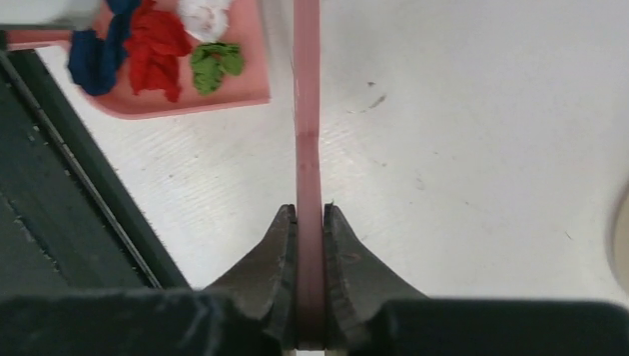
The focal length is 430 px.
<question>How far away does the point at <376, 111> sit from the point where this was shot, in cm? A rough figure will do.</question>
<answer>37 cm</answer>
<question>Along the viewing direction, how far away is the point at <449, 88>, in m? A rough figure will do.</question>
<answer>0.37 m</answer>
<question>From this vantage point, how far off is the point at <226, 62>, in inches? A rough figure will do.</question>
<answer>13 in</answer>
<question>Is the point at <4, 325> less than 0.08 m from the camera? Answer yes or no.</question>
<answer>yes</answer>
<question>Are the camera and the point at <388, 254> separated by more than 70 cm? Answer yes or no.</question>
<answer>no</answer>
